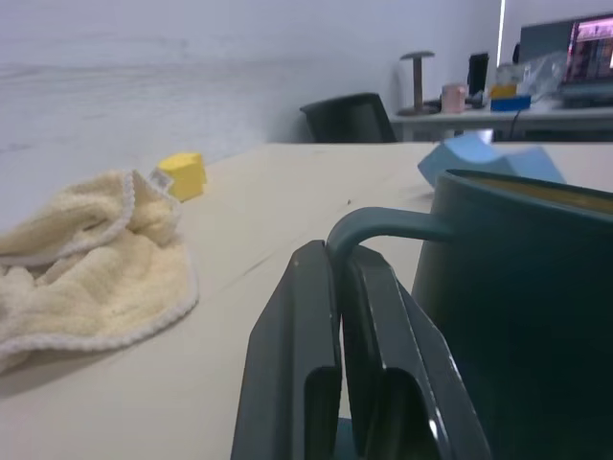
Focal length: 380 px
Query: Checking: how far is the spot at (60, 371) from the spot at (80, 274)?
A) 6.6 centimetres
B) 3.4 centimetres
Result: A
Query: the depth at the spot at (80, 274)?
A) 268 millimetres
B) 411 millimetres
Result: A
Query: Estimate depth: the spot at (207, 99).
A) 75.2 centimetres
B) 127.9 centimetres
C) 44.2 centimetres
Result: A
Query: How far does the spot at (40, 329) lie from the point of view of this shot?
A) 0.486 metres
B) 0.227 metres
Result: B
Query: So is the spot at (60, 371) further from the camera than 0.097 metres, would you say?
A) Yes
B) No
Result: A
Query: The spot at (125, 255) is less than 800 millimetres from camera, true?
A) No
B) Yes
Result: B
